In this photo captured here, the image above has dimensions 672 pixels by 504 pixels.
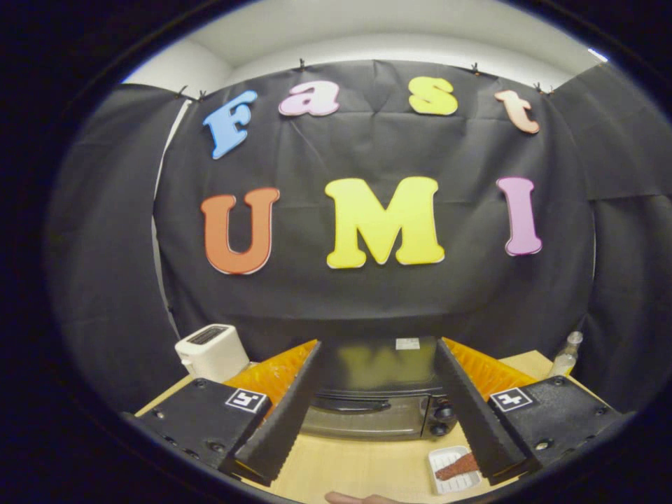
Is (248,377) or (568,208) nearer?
(248,377)

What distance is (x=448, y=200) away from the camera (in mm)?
614

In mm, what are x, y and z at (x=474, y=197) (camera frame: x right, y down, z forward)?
(416, -203, 596)

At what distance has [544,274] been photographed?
0.542 meters

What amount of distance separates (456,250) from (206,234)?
840 mm

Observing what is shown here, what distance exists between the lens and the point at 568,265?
0.517m

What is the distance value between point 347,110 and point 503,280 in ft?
2.785

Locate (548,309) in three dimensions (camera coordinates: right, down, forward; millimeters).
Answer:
(755, 236, 537)

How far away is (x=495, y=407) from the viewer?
0.049 m

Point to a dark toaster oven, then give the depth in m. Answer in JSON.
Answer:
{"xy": [375, 399], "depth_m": 0.252}

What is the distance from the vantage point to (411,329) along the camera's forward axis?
61.9cm

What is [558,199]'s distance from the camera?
0.524m

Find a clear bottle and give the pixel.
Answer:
(566, 355)

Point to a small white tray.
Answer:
[456, 484]

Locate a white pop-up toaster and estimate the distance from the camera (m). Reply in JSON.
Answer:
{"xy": [213, 351], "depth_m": 0.496}

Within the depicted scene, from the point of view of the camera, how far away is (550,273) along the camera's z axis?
537 mm

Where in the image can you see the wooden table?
[361,469]

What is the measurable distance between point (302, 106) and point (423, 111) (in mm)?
448

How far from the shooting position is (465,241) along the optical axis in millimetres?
600

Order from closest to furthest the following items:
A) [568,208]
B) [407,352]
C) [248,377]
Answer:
1. [248,377]
2. [407,352]
3. [568,208]

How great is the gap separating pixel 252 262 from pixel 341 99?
0.729 m
